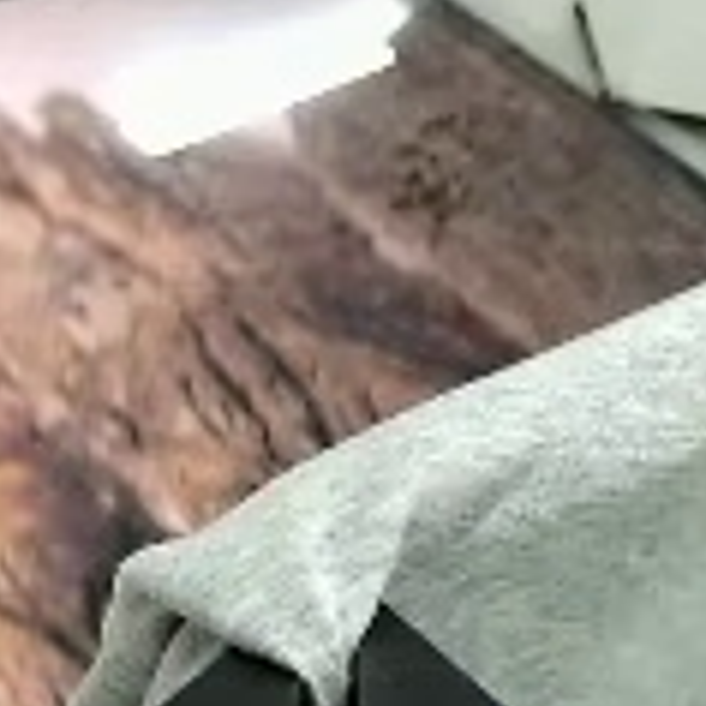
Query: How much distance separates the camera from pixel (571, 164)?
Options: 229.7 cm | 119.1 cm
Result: 119.1 cm
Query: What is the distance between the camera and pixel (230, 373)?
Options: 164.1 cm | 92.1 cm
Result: 92.1 cm
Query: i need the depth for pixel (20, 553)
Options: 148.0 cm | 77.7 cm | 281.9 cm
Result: 77.7 cm
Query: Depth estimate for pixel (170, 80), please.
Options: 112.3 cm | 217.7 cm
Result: 112.3 cm
